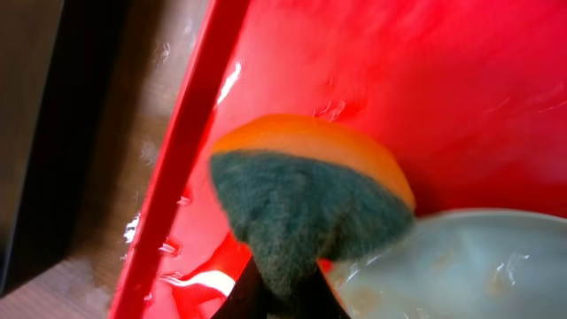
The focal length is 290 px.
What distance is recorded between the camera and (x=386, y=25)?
0.458 ft

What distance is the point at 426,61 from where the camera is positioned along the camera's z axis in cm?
13.7

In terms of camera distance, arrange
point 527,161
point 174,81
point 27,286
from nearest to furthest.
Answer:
point 527,161 → point 174,81 → point 27,286

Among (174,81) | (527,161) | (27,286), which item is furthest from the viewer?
(27,286)

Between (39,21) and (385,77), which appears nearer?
(385,77)

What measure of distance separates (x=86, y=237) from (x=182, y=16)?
0.504 feet

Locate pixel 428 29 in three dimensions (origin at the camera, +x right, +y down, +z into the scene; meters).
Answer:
(0.069, -0.062, 0.136)

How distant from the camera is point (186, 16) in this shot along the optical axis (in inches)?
6.45

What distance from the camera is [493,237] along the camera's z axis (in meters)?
0.14

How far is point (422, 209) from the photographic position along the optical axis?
14.1cm

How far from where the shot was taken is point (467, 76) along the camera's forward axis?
133 mm

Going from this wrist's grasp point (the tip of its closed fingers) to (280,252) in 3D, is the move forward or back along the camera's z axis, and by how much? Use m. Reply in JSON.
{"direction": "back", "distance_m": 0.024}

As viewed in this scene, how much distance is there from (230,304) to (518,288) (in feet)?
0.48

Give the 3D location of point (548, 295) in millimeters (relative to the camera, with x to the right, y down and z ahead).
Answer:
(122, 62, 131)

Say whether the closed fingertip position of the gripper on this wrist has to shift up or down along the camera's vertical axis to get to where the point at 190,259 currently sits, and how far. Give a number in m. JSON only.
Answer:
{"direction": "down", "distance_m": 0.025}

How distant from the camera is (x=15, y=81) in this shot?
189 millimetres

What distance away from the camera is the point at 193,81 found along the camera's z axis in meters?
0.15

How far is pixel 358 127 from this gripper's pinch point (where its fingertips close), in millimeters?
81

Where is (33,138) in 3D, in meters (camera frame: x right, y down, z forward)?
(-0.124, -0.011, 0.140)

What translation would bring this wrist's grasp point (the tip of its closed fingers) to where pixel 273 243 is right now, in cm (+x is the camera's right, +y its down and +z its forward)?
(-0.2, -1.3, -2.2)

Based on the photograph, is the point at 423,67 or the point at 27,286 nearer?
the point at 423,67

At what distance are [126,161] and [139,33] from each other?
0.08 m

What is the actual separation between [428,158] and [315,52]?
0.253 feet

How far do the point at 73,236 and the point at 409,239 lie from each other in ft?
0.68

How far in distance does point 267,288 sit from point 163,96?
0.452ft

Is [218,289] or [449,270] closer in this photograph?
[449,270]

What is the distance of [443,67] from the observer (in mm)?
135
